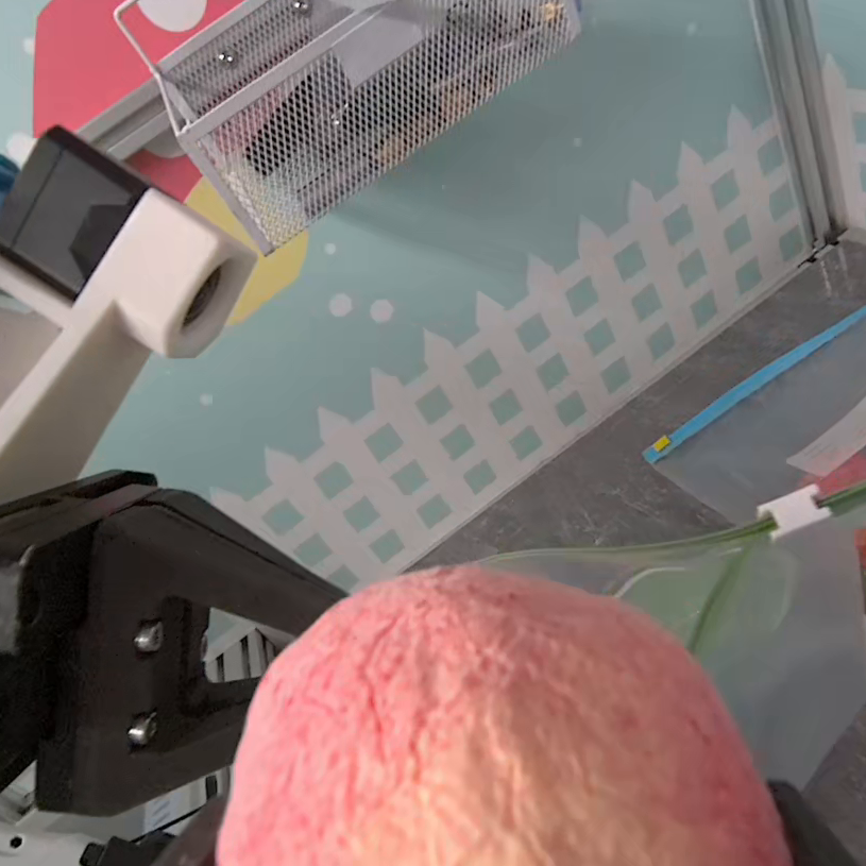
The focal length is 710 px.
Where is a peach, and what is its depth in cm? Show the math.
Position in the image: (489, 715)
Edge pixels: (217, 836), (785, 836)
Span in pixels = 785 - 217 = 568 px
True span ≈ 6.6 cm
Depth = focal length * true span / span in pixels = 710 * 6.6 / 568 = 8.2 cm
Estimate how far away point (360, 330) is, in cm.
68.0
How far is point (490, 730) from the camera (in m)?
0.074
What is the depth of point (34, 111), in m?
0.555
